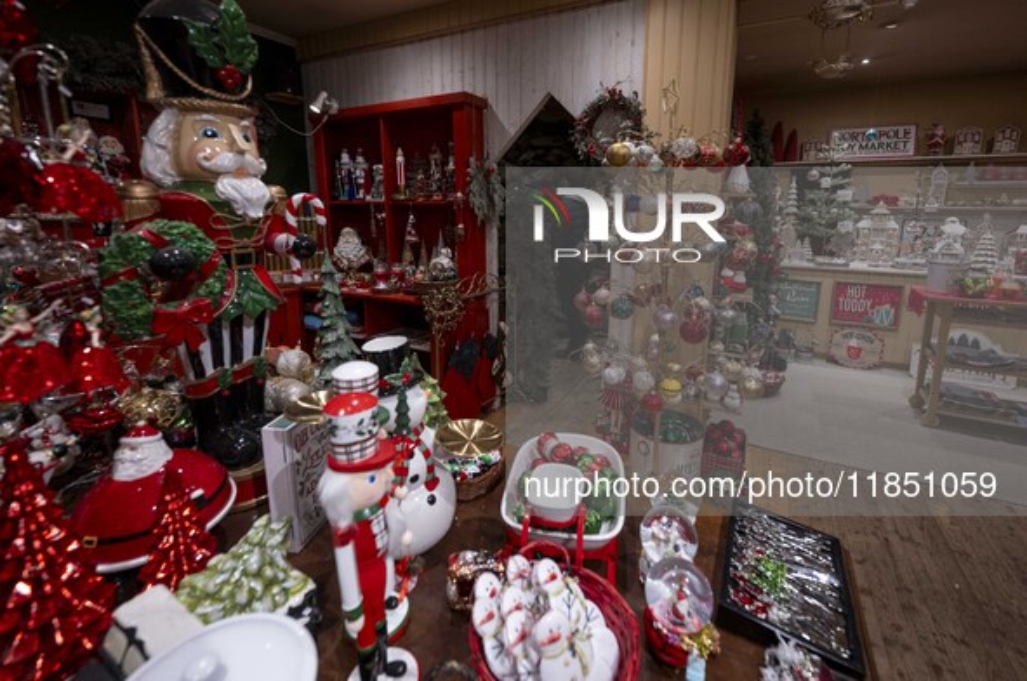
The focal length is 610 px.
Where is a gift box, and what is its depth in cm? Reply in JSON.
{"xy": [296, 475], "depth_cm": 125.9}
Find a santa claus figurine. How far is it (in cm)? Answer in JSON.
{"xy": [139, 497], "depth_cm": 113.0}
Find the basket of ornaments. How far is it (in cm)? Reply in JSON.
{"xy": [565, 490], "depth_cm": 127.2}
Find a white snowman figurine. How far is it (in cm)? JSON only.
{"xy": [416, 461], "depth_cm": 115.9}
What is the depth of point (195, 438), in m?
1.513
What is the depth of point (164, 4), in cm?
135.1
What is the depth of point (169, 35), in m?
1.355
